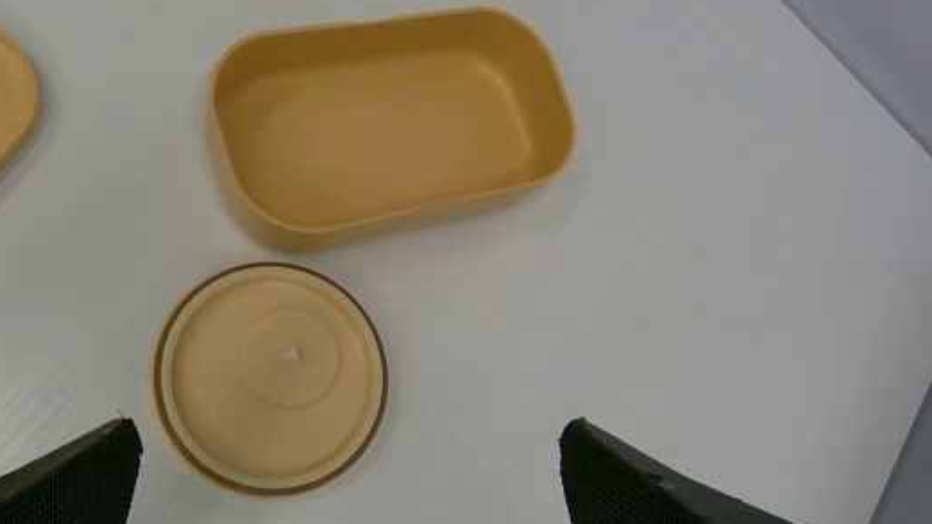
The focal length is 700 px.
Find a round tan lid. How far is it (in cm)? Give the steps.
Pixel: (269, 371)
Edge pixels: (154, 378), (385, 378)
Size in pixels = 385 - 154 = 231 px
Physical size ≈ 10.8 cm
Distance = focal length × physical size / size in pixels = 700 × 10.8 / 231 = 32.7 cm
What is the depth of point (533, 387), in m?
0.383
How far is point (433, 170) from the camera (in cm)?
38.6
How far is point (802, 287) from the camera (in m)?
0.457
